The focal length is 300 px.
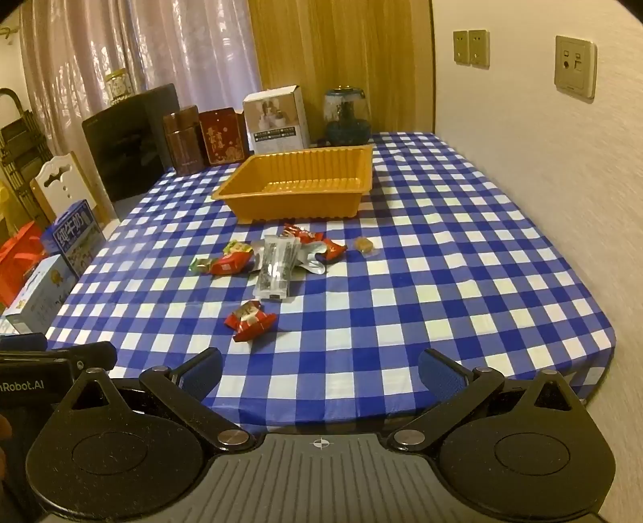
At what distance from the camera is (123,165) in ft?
2.975

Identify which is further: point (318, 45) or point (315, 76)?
point (315, 76)

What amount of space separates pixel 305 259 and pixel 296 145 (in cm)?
45.2

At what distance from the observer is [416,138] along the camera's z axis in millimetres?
779

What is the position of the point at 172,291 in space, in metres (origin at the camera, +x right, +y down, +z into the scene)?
(-0.221, 0.018, 0.408)

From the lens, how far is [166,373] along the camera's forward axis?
85mm

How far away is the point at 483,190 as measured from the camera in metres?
0.526

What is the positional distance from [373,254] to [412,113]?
0.634 meters

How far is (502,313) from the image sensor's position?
0.312 metres

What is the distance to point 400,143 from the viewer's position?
2.487 ft

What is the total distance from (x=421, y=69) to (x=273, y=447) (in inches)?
37.61

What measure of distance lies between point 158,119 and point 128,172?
237 millimetres

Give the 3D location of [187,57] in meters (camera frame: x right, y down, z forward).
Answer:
(-0.758, -1.248, 1.227)

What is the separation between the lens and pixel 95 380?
64mm

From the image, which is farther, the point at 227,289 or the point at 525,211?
the point at 525,211

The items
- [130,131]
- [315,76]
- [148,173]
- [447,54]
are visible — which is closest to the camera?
[447,54]

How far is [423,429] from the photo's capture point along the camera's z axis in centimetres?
6.0

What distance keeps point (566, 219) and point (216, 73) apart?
175.9 centimetres

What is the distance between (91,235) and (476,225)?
120.0cm

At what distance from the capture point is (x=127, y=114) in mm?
774

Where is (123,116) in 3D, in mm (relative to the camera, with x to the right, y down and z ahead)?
(-701, -573, 775)

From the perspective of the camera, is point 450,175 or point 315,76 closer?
point 450,175

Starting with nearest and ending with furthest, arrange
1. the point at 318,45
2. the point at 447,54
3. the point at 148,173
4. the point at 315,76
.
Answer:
the point at 447,54, the point at 318,45, the point at 315,76, the point at 148,173
